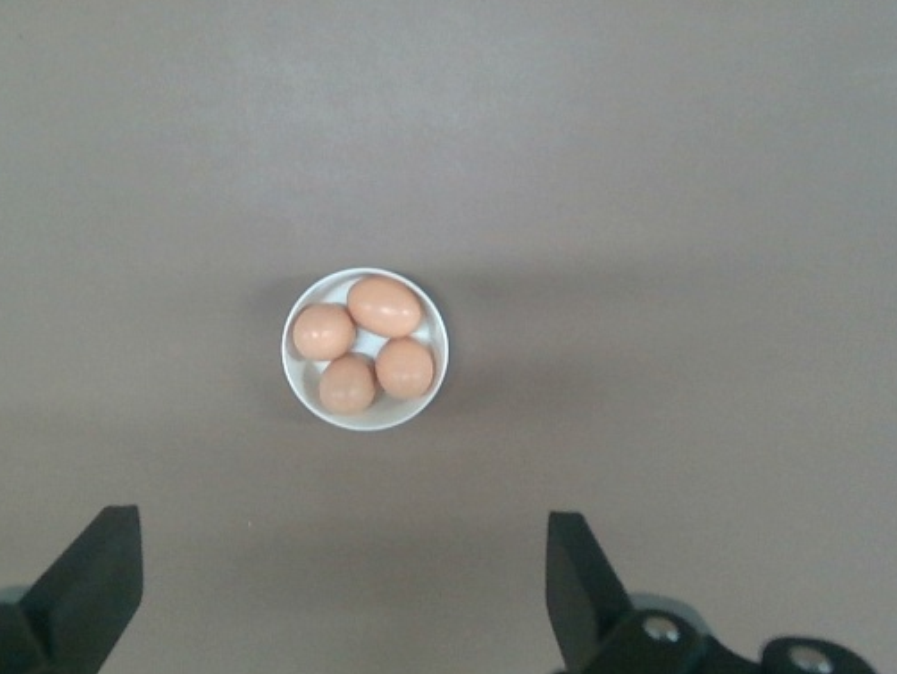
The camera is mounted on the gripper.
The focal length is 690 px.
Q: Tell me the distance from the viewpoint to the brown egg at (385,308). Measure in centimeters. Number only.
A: 49.4
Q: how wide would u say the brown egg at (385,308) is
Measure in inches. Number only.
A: 2.2
